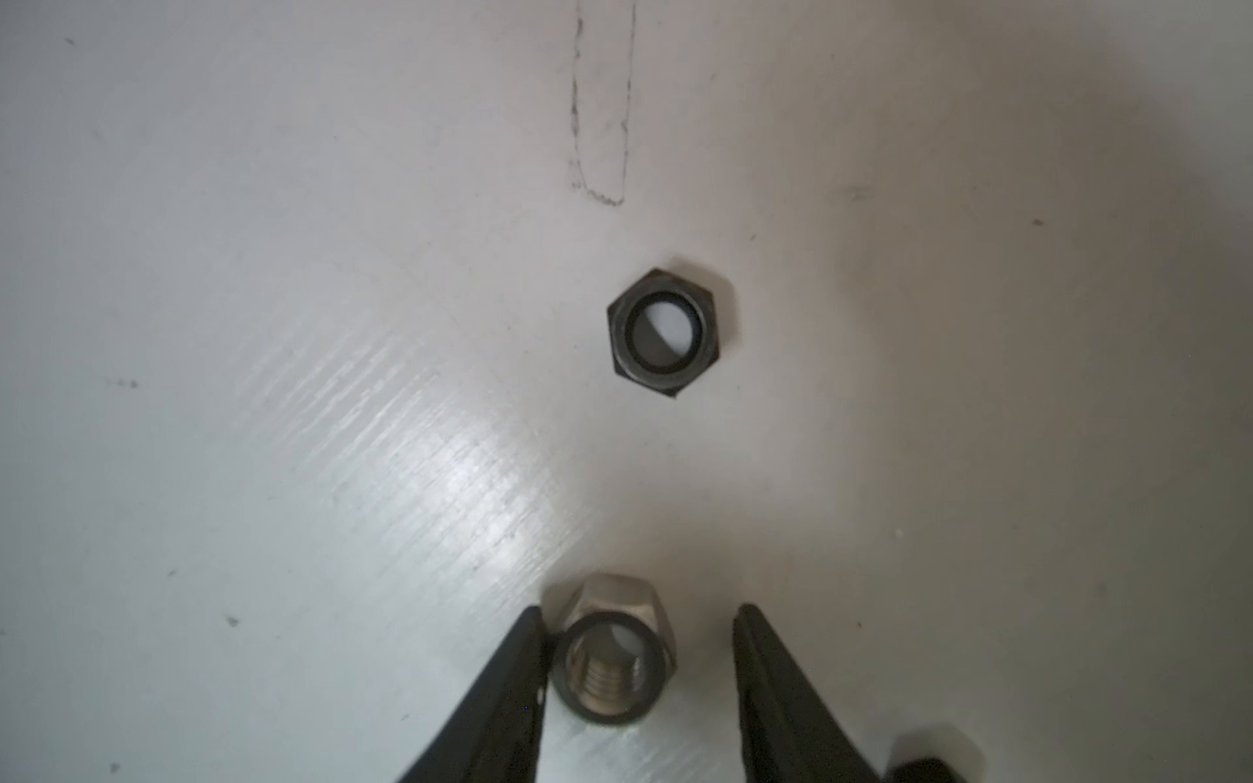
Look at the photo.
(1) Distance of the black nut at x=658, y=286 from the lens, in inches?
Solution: 3.2 in
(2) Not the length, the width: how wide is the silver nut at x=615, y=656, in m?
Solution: 0.024 m
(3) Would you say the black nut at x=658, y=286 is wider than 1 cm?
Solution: Yes
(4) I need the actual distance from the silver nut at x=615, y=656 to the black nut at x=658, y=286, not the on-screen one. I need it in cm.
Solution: 7.4 cm
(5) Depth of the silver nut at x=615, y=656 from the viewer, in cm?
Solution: 9.5 cm
